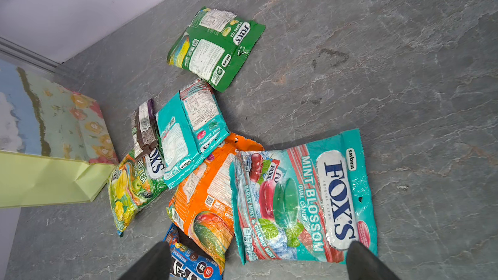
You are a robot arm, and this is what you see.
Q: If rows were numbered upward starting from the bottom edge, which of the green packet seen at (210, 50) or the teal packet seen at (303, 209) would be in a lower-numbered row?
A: The teal packet.
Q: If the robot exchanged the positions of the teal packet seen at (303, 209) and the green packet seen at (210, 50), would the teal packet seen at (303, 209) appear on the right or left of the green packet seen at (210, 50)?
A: Left.
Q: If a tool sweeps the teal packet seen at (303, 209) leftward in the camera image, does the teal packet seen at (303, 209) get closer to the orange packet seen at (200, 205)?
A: Yes.
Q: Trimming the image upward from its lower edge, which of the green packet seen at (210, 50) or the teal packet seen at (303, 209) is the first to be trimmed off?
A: The teal packet.
